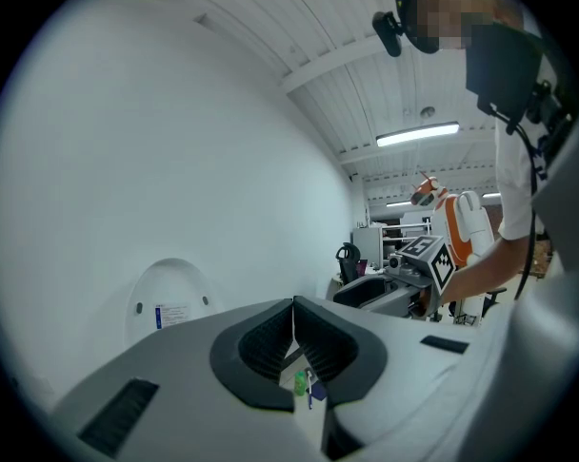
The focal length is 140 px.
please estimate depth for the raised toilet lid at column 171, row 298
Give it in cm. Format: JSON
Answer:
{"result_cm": 43.2}
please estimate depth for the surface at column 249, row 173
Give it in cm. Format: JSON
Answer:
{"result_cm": 86.9}
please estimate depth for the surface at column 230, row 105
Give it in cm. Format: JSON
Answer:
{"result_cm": 73.2}
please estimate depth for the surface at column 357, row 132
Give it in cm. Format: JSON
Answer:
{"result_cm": 188.2}
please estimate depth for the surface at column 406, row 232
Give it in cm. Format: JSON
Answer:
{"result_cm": 387.9}
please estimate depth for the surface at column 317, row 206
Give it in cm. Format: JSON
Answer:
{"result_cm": 158.5}
